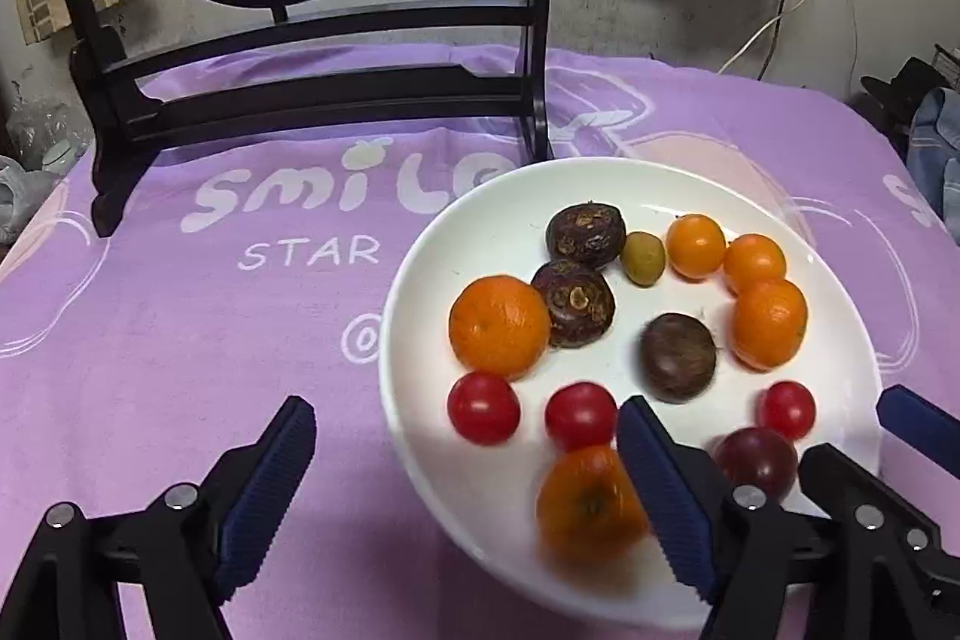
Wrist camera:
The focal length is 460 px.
- the white oval plate depth value: 17 cm
- the orange at pixel x=498, y=327 observed depth: 19 cm
- the red tomato at pixel x=481, y=405 aperture needed: 3 cm
- the red tomato at pixel x=481, y=405 depth from viewpoint: 17 cm
